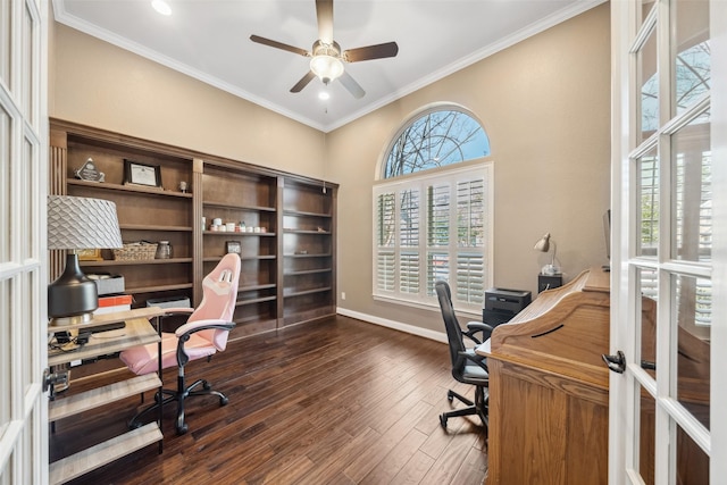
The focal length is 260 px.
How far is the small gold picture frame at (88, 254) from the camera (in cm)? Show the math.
Edges: (78, 255), (102, 254)
True size ~ 23.0 cm
Size in pixels = sqrt((102 - 78)**2 + (255 - 254)**2) = 24 px
Distance from the camera = focal length * true size / size in pixels = 260 * 23.0 / 24 = 249.2 cm
